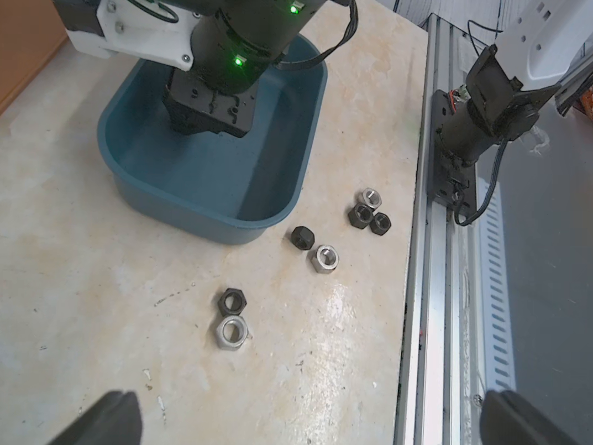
- end effector approach offset of the small black nut seen at (x=362, y=213) (cm): 29
- fingertips to the silver nut seen at (x=233, y=330) along approach axis (cm): 16
- lateral correction for the silver nut seen at (x=233, y=330): left
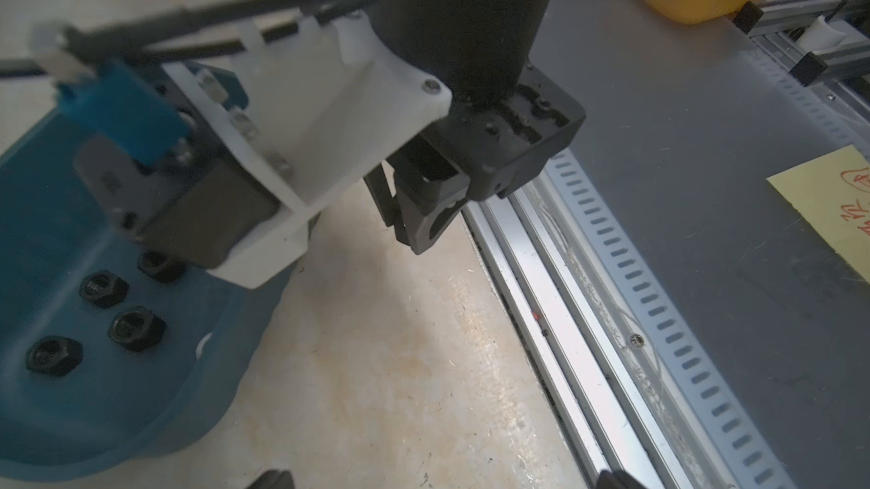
- end effector approach offset of the black nut seen at (x=54, y=356) (cm): 10
- lateral correction for the black nut seen at (x=54, y=356): left
